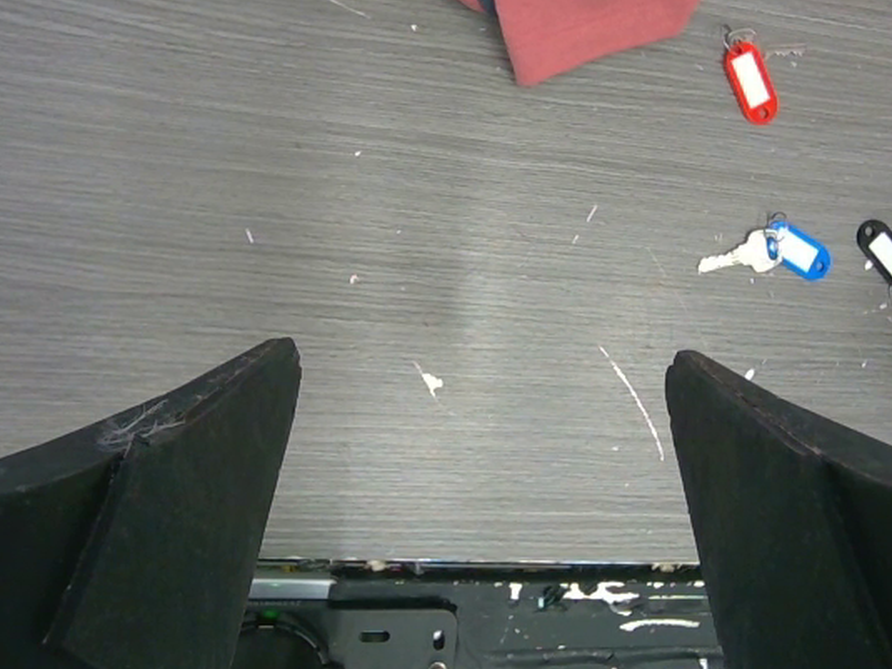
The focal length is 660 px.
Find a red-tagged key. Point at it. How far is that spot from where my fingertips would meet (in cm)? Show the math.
Where the fingertips would meet: at (481, 356), depth ≈ 14.9 cm
Red-tagged key: at (744, 62), depth ≈ 37.4 cm
Ahead = object depth − fingertip depth = 37.4 − 14.9 = 22.5 cm
Right of the fingertips ≈ 14.8 cm
Down from the fingertips ≈ -14.3 cm
Straight-line distance = √(ahead² + right² + down²) = √(22.5² + 14.8² + (-14.3)²) = 30.5 cm
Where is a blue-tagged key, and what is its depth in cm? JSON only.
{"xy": [807, 257], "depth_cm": 38.9}
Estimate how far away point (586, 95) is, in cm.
36.2
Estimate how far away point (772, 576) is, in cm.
9.4
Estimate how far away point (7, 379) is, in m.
0.316
